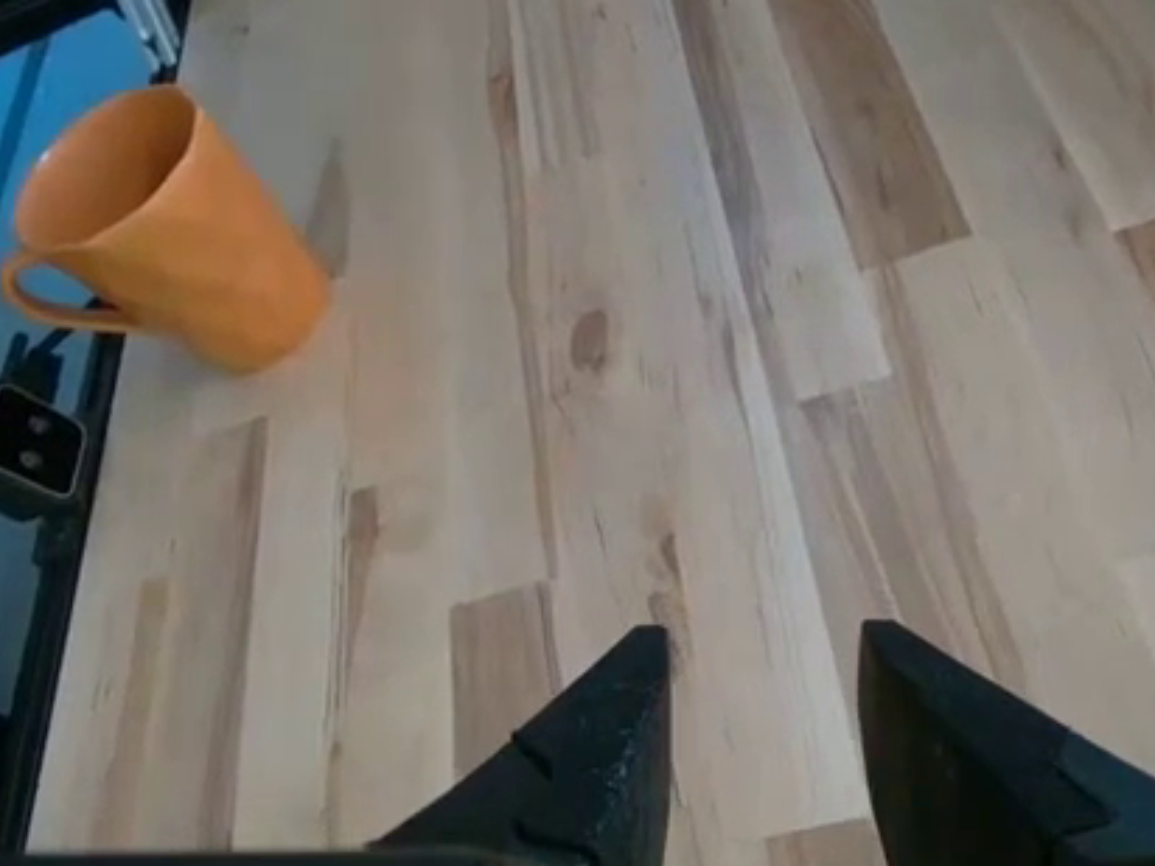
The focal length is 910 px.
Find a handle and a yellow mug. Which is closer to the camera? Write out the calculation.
Handle: at (99, 320), depth ≈ 40.5 cm
Yellow mug: at (149, 214), depth ≈ 34.0 cm
Depths: 34.0 < 40.5
Answer: yellow mug
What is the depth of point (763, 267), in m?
0.362
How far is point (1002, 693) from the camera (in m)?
0.086
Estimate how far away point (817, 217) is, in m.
0.366
